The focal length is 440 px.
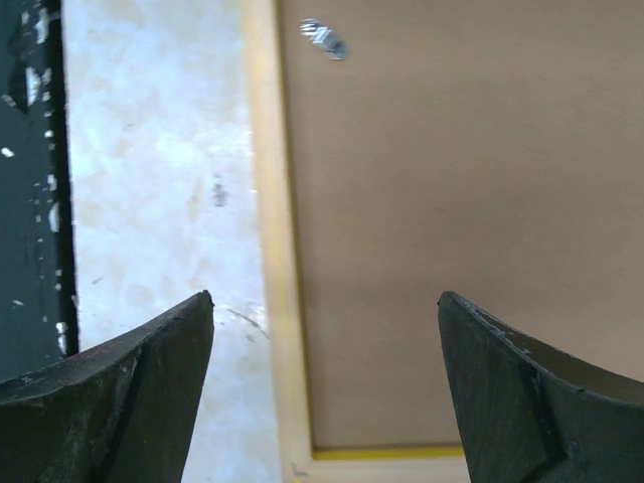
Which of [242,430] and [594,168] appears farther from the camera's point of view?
[242,430]

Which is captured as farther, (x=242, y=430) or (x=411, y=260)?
(x=242, y=430)

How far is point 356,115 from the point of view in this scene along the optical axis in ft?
0.675

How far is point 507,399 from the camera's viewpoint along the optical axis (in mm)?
89

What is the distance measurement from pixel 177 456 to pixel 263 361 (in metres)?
0.114

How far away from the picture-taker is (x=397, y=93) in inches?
7.95

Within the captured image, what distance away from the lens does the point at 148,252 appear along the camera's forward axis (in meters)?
0.226

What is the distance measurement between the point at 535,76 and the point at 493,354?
146mm

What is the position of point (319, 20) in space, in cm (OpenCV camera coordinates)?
(-0.1, -10.2, 20.2)

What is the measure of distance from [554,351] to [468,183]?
11.8 centimetres

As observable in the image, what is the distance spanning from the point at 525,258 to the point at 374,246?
0.232ft

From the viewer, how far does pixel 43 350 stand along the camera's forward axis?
0.773ft

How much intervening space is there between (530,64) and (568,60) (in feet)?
0.053

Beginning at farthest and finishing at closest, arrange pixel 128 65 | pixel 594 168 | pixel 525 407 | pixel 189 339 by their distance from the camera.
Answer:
pixel 128 65 > pixel 594 168 > pixel 189 339 > pixel 525 407

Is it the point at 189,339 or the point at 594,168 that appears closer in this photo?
the point at 189,339

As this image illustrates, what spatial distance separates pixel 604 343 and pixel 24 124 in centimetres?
30.4

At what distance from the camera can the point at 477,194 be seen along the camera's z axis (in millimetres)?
199

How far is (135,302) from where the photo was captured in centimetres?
23.0

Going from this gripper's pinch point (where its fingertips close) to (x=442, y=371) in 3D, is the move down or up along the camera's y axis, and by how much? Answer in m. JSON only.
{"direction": "down", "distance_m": 0.043}

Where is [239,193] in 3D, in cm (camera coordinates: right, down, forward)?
(-4.0, -2.4, 21.7)

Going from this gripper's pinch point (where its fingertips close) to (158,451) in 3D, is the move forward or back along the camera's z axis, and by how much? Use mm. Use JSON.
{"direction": "back", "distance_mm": 48}

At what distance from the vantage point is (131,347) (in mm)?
96

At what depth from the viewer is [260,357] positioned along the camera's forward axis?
22.8 cm

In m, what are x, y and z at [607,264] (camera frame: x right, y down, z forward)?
(0.133, 0.011, 0.196)

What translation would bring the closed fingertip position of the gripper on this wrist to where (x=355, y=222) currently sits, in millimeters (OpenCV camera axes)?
(15, -31, 63)

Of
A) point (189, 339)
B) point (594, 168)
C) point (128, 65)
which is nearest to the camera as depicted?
point (189, 339)

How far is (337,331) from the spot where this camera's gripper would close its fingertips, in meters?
0.073
